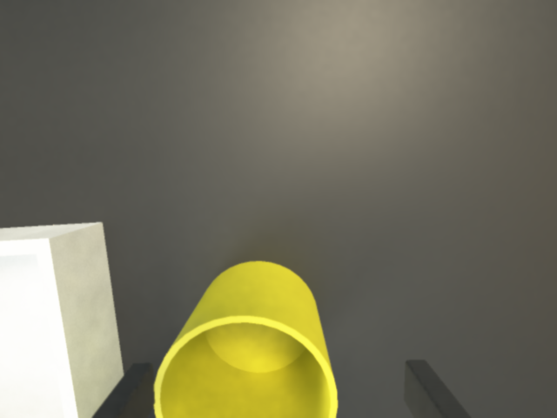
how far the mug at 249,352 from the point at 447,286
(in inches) around 6 inches
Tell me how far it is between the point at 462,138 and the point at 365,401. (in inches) around 8 inches
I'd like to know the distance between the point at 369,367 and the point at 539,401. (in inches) around 5 inches
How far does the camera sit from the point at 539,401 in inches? around 9 inches
